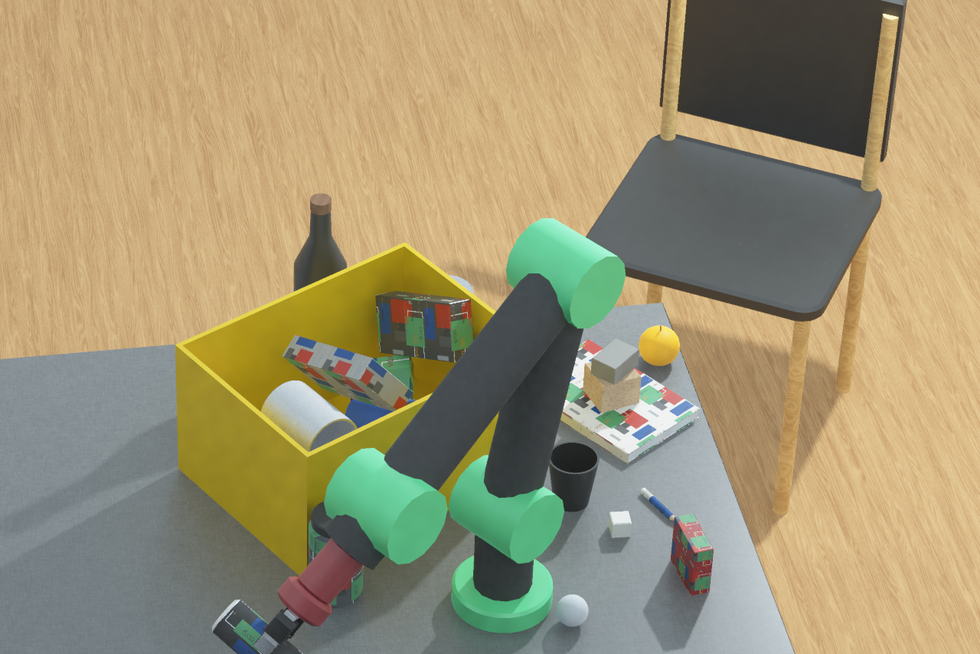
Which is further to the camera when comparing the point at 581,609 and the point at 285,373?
the point at 285,373

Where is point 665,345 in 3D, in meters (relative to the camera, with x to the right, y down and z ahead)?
(0.257, 0.027, 4.868)

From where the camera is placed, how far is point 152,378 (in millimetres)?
4837

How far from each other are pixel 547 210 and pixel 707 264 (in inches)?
37.39

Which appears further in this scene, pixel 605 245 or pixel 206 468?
pixel 605 245

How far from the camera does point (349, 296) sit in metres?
4.723

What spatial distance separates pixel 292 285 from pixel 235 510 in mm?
1845

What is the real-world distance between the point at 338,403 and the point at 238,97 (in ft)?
7.243

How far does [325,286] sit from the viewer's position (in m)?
4.676

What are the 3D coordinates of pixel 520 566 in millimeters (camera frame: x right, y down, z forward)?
(40, 316, 4401)

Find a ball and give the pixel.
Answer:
(572,610)

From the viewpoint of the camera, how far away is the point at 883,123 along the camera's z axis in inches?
229.75

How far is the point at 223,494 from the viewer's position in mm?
4599

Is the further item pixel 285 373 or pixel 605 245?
pixel 605 245

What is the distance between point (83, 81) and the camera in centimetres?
693.6

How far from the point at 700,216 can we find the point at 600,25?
56.13 inches

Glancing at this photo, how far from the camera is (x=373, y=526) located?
4.054 m

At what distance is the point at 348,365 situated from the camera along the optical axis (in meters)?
4.506
